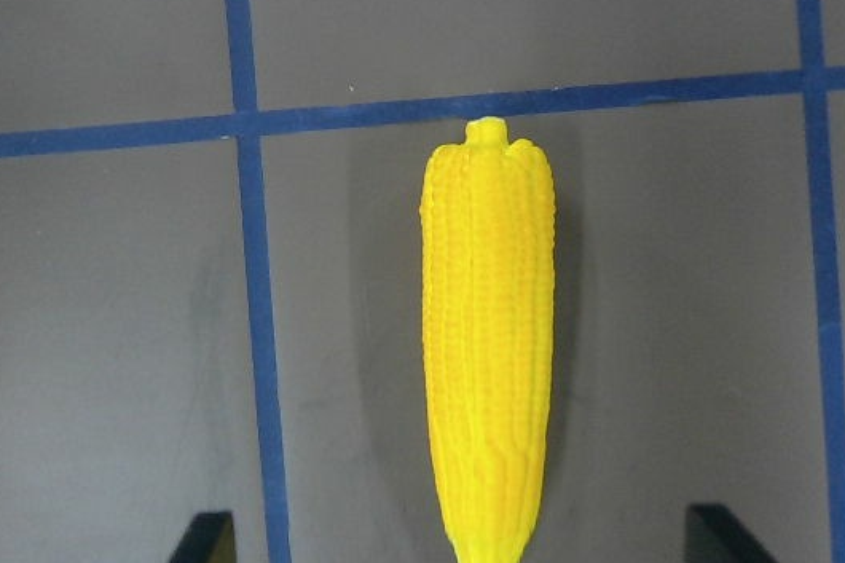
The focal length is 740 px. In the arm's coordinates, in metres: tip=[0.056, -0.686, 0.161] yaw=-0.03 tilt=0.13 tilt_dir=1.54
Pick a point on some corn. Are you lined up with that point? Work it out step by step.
Corn: pixel (487, 192)
Where the gripper would land: (436, 425)
Error right in the picture ≈ 0.019 m
Error up in the picture ≈ 0.084 m
Picture right, in the arm's axes = (cos(yaw), sin(yaw)) = (cos(-0.03), sin(-0.03)) = (1.000, -0.030)
Picture up, in the arm's axes = (-sin(yaw), cos(yaw)) = (0.030, 1.000)
Move = error right × picture right + error up × picture up = 0.019 × (1.000, -0.030) + 0.084 × (0.030, 1.000) = (0.022, 0.083) m
New position = tip + move = (0.056, -0.686) + (0.022, 0.083) = (0.078, -0.603) m
Distance to move = √(0.022² + 0.083²) = 0.086 m
Lined up (within 0.02 m)? 0.086 ≥ 0.02, so no
